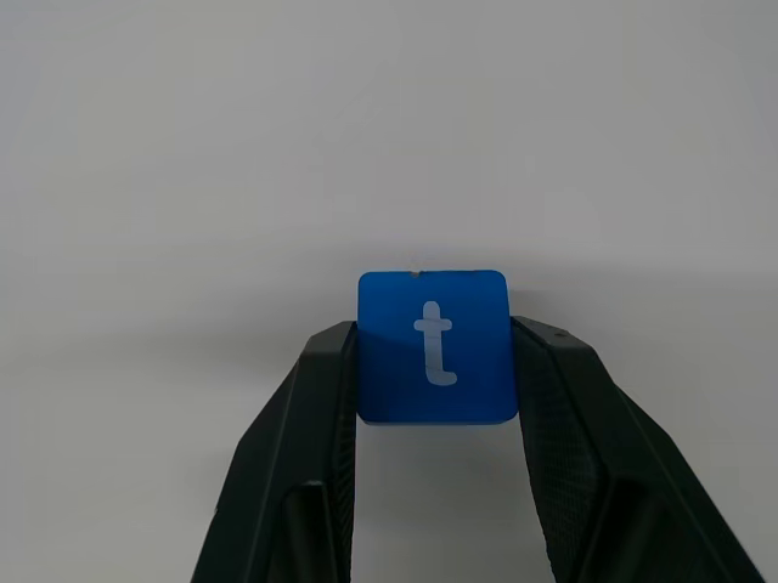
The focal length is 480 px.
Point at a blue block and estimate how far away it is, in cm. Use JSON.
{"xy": [433, 345], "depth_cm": 9.4}
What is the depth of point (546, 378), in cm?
7.5
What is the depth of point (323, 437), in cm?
6.3
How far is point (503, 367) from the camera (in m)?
0.092
